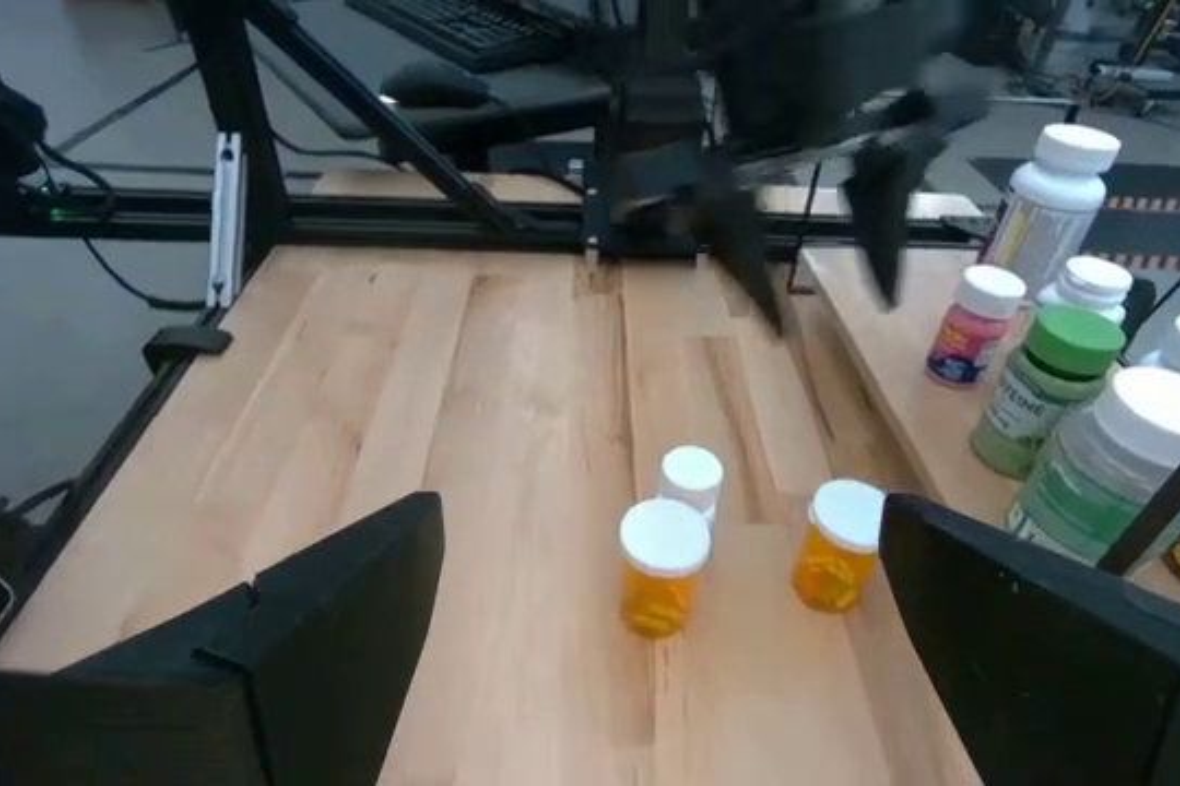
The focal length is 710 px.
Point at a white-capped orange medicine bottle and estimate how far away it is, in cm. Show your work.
Position in the image: (665, 533)
Edges: (665, 498), (665, 636)
Span in the image = 636 - 498 = 138 px
True span ~ 7.5 cm
Depth = focal length * true span / span in the image = 710 * 7.5 / 138 = 38.6 cm
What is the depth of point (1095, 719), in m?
0.067
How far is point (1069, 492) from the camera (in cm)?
32.8
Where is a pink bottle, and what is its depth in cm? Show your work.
Position in the image: (990, 291)
Edges: (947, 386), (1000, 269)
Span in the image = sqrt((1000 - 947)**2 + (386 - 269)**2) = 128 px
True span ~ 8.5 cm
Depth = focal length * true span / span in the image = 710 * 8.5 / 128 = 47.1 cm
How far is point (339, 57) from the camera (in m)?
0.594
